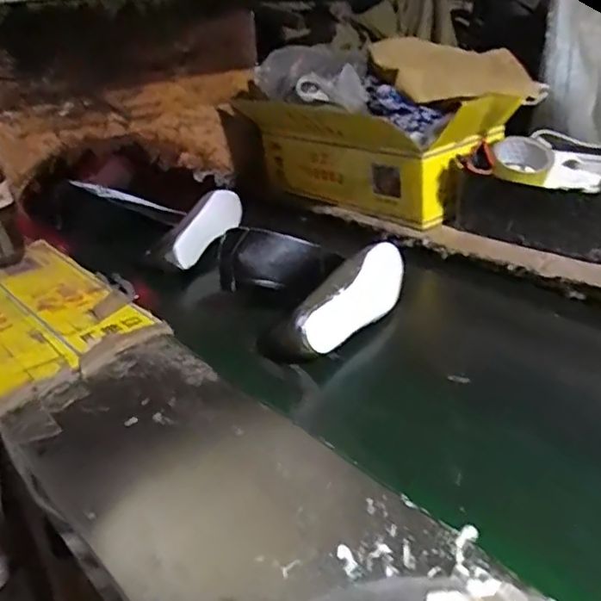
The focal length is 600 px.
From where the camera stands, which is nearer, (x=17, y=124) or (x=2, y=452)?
(x=2, y=452)

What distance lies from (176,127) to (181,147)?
0.040 m

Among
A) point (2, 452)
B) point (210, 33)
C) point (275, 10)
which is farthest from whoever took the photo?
point (275, 10)

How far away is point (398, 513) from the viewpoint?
0.493m

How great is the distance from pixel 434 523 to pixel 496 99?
2.281ft

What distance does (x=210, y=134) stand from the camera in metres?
1.218

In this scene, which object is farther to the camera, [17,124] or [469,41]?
[469,41]

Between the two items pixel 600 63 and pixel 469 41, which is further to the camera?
pixel 469 41

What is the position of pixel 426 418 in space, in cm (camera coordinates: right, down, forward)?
(12.9, 12.0, 61.1)

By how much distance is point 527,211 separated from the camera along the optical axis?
917 mm

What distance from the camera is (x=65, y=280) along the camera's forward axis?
3.148 ft

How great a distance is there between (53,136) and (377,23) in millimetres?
1242

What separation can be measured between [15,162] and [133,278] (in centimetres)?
26.5

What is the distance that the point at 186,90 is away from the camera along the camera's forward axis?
1.154 metres

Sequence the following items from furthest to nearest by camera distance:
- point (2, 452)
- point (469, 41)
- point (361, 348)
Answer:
point (469, 41), point (361, 348), point (2, 452)

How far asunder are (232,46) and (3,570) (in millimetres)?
949

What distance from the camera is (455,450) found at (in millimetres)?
574

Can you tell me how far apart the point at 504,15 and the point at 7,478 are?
1.854m

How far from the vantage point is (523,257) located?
88.9 centimetres

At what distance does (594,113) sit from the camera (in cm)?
159.7

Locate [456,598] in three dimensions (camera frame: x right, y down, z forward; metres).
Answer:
(0.063, 0.121, 0.242)

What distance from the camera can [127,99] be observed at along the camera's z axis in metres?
1.088

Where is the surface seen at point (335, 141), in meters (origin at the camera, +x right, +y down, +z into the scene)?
(0.064, -0.290, 1.092)
